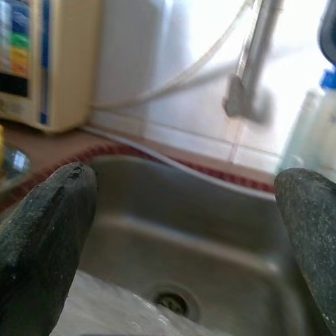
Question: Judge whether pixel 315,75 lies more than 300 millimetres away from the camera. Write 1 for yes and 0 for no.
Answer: 1

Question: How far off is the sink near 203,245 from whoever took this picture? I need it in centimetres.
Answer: 52.5 centimetres

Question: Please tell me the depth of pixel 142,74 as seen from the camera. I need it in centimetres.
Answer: 54.9 centimetres

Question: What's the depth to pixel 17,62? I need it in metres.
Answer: 0.416 metres

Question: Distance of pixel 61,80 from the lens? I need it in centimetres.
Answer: 42.8 centimetres

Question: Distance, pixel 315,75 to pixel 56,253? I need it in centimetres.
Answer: 53.5 centimetres

